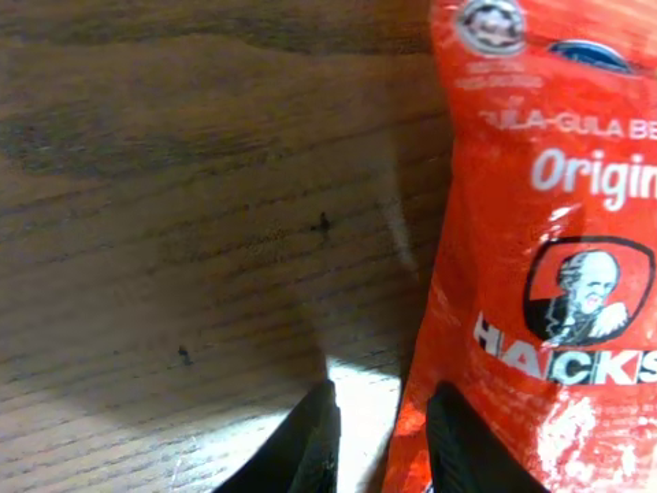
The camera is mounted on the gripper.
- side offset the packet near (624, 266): right by 42 millimeters
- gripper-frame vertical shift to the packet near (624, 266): up by 37 millimeters
